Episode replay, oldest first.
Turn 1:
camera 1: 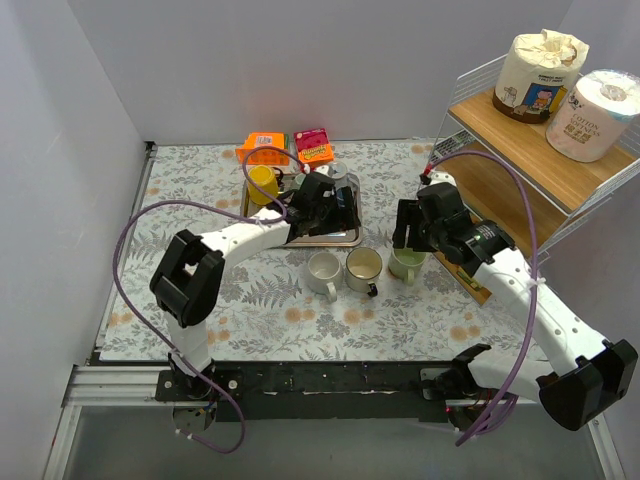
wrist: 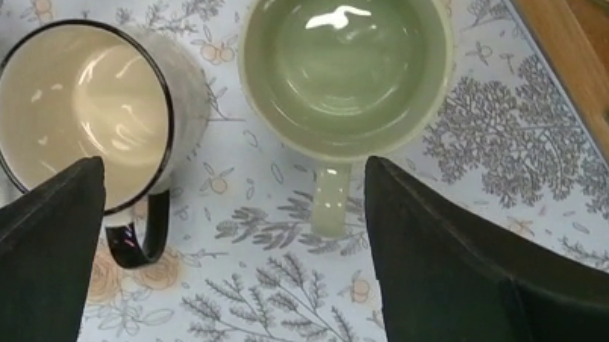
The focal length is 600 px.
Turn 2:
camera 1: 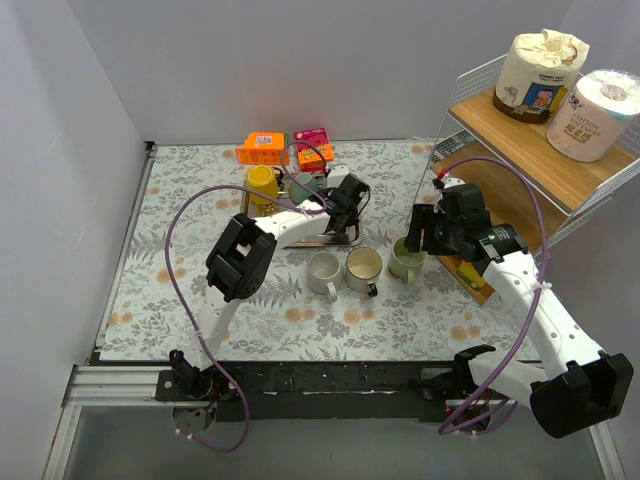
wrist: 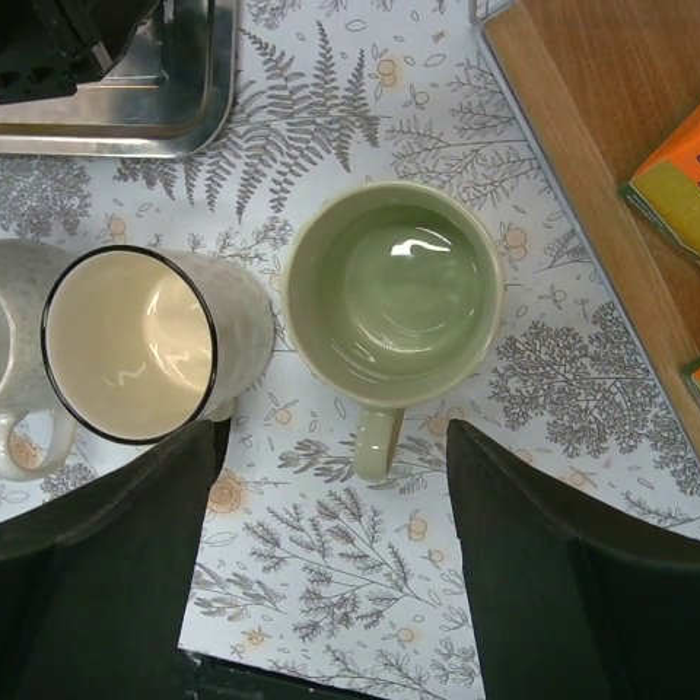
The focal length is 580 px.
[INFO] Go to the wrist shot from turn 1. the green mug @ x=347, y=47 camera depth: 32 centimetres
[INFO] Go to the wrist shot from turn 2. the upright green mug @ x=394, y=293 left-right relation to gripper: right
